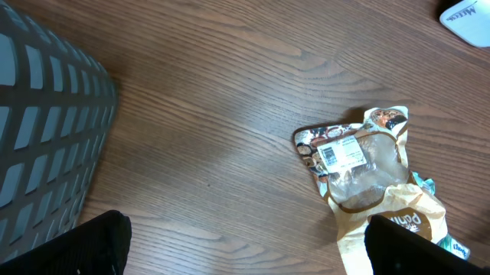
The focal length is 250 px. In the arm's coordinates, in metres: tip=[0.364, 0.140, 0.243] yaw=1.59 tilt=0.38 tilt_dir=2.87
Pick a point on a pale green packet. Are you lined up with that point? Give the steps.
Pale green packet: pixel (423, 182)
Going straight down, the gripper lands at: (225, 145)
Gap right in the image ≈ 0.279 m
Gap up in the image ≈ -0.052 m
Image right, in the arm's axes = (cos(yaw), sin(yaw)) = (cos(1.59), sin(1.59)) = (-0.019, 1.000)
Image up, in the arm's axes = (-sin(yaw), cos(yaw)) = (-1.000, -0.019)
Move = gap right · image right + gap up · image up = 0.279 · (-0.019, 1.000) + (-0.052) · (-1.000, -0.019) = (0.047, 0.280) m
New position = tip + move = (0.364, 0.140) + (0.047, 0.280) = (0.411, 0.420) m
Length of the move = √(0.047² + 0.280²) = 0.284 m
Lined up (within 0.02 m)? 0.284 ≥ 0.02, so no
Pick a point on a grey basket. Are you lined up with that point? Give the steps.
Grey basket: pixel (58, 98)
Going straight down, the gripper lands at: (225, 145)
Gap right in the image ≈ -0.115 m
Gap up in the image ≈ 0.053 m
Image right, in the arm's axes = (cos(yaw), sin(yaw)) = (cos(1.59), sin(1.59)) = (-0.019, 1.000)
Image up, in the arm's axes = (-sin(yaw), cos(yaw)) = (-1.000, -0.019)
Move = gap right · image right + gap up · image up = -0.115 · (-0.019, 1.000) + 0.053 · (-1.000, -0.019) = (-0.051, -0.116) m
New position = tip + move = (0.364, 0.140) + (-0.051, -0.116) = (0.313, 0.024) m
Length of the move = √((-0.051)² + (-0.116)²) = 0.127 m
Lined up (within 0.02 m)? 0.127 ≥ 0.02, so no
